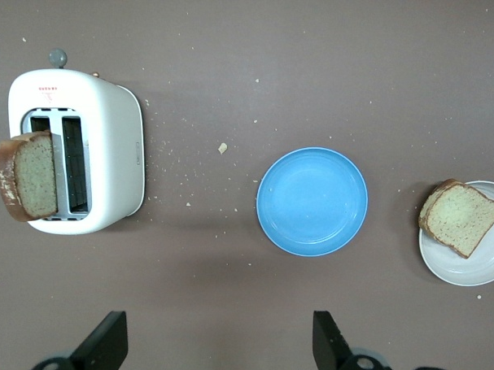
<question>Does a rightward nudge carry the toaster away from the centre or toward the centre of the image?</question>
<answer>toward the centre</answer>
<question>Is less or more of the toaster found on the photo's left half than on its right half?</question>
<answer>more</answer>
